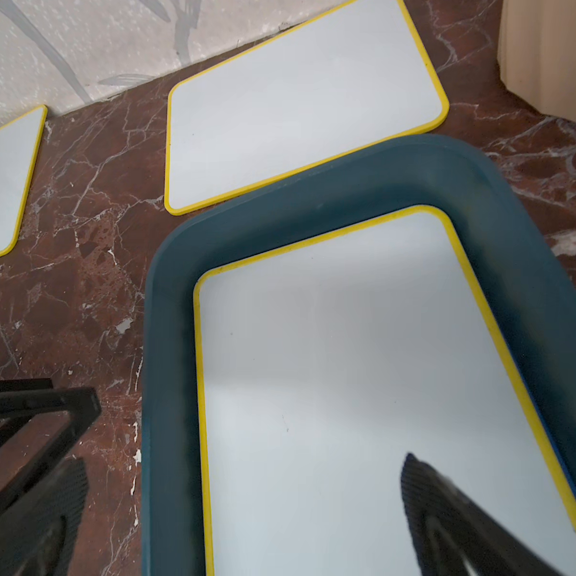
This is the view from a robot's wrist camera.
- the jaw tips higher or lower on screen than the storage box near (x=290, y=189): lower
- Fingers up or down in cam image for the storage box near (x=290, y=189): up
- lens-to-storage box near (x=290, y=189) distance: 10 inches
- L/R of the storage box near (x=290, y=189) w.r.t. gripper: right
